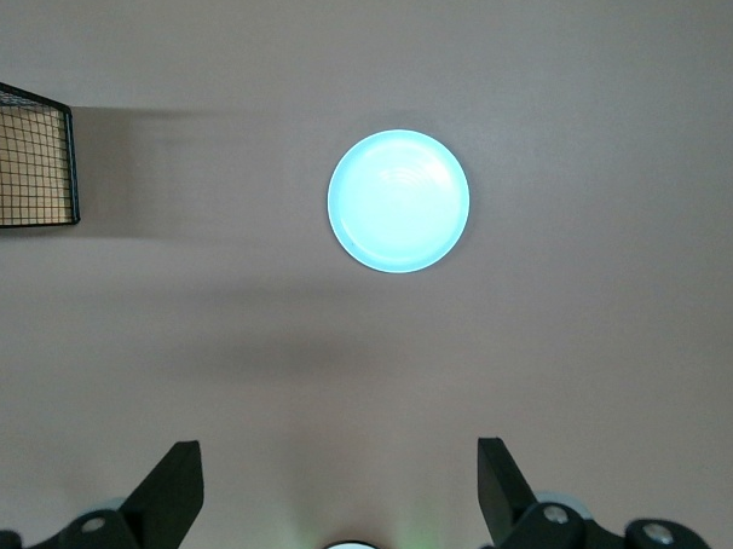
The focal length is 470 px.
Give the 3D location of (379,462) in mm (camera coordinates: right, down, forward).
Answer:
(19, 276, 682)

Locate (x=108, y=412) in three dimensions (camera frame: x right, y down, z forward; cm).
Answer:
(-38.2, 20.5, 68.9)

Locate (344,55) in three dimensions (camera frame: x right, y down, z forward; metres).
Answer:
(-0.029, -0.282, 0.601)

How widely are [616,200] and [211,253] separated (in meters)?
0.549

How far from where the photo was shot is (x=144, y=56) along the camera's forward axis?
0.611 meters

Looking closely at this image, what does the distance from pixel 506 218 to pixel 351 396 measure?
32.7cm

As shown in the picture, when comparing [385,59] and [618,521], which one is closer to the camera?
[385,59]

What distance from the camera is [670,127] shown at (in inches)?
23.37

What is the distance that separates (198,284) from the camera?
2.147 ft

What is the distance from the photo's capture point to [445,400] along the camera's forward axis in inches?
26.09

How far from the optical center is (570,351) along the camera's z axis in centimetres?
64.4

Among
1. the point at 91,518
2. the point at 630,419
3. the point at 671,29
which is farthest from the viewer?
the point at 630,419

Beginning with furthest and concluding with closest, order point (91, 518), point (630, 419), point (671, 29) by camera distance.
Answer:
point (630, 419), point (671, 29), point (91, 518)

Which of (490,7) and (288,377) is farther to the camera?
(288,377)

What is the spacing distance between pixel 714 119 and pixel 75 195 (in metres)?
0.847

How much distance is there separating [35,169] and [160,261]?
19.7 centimetres

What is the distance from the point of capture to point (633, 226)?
2.016 ft

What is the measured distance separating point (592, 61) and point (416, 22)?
0.746ft

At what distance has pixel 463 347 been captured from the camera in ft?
2.133

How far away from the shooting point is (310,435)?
0.681 meters

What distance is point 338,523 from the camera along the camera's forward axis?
70.0cm

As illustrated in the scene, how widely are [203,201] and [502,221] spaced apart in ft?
1.323
